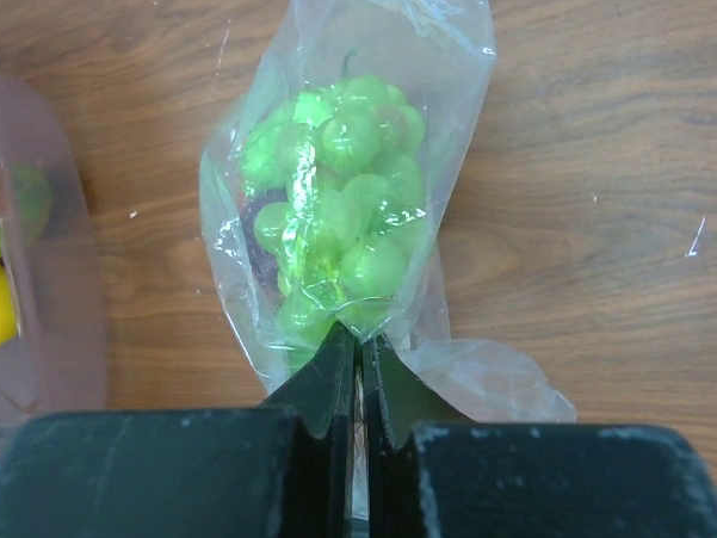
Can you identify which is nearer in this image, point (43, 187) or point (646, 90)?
point (646, 90)

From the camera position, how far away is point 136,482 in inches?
1.21

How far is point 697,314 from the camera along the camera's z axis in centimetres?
28.0

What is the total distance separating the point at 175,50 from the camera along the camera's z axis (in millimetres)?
355

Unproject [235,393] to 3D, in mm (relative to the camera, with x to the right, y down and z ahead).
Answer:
(-110, 111, 419)

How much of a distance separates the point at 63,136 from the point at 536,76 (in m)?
0.381

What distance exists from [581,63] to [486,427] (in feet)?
0.967

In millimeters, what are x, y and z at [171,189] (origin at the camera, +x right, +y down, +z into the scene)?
(-154, -66, 388)

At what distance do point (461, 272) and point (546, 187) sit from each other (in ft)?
0.255

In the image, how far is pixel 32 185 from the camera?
0.351 m

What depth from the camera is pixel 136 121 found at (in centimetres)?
38.3

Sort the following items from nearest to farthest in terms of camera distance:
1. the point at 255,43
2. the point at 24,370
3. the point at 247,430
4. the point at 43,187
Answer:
the point at 247,430, the point at 255,43, the point at 43,187, the point at 24,370

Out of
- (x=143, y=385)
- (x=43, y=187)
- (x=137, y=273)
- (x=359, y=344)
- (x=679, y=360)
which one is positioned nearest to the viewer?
(x=359, y=344)

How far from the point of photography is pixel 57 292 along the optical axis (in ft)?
1.240

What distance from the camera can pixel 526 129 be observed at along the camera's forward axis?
287 millimetres

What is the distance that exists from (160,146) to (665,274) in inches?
14.79

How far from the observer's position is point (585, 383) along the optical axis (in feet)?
1.026

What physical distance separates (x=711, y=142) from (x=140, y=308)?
44.8 cm

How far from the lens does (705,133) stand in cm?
25.6

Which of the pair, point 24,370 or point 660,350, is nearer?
point 660,350

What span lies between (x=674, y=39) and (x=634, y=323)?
0.540 ft

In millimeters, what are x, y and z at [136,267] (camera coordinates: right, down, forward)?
(-199, -1, 422)

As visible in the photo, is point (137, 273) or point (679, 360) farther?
point (137, 273)
